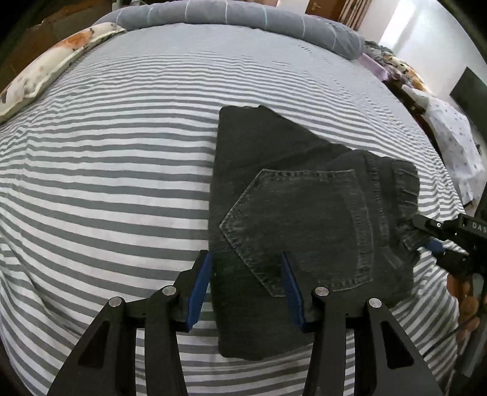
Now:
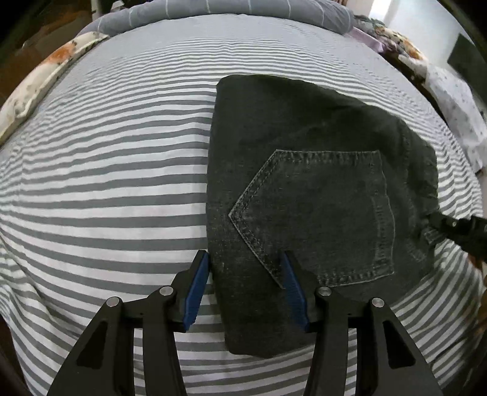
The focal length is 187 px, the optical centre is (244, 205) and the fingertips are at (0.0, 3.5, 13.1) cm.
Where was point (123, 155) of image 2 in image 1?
[134, 162]
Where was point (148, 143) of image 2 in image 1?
[160, 154]
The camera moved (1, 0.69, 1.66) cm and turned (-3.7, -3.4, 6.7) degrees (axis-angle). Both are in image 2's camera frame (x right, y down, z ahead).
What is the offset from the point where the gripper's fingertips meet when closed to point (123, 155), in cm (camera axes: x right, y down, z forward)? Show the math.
Match in image 1: (134, 162)
Lens distortion: too large to triangulate
Depth ~ 14.5 cm
Right of the camera ~ -11.4 cm
Down from the camera ~ -4.7 cm
Offset = (right, down, depth) - fingertips = (-11.4, -4.7, 14.5) - (0.0, 3.5, 13.1) = (-11.4, -8.2, 1.4) cm
Between the fingers? no
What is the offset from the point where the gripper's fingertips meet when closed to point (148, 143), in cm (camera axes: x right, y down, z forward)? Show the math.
Match in image 1: (160, 154)
Lens distortion: too large to triangulate
Depth ~ 15.3 cm
Right of the camera ~ -9.0 cm
Down from the camera ~ -5.9 cm
Offset = (right, down, depth) - fingertips = (-9.0, -5.9, 15.3) - (0.0, 3.5, 13.1) = (-9.0, -9.4, 2.2) cm
Between the fingers? no
